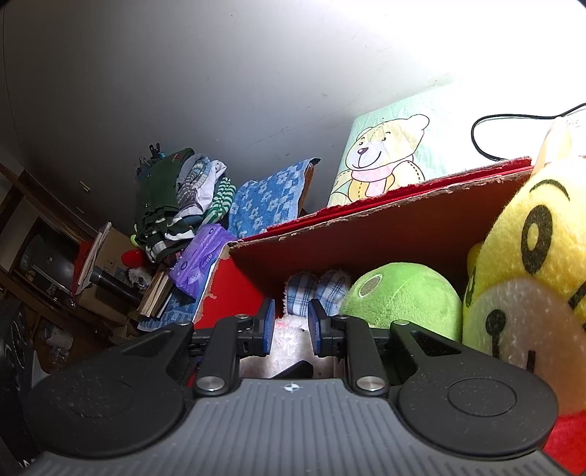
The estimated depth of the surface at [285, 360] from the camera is 0.16 m.
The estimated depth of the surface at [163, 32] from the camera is 0.44 m.
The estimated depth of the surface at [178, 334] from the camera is 0.08 m.
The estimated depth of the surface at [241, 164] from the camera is 0.77 m.
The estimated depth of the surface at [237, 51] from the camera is 0.47 m.
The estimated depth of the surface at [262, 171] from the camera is 0.77 m.
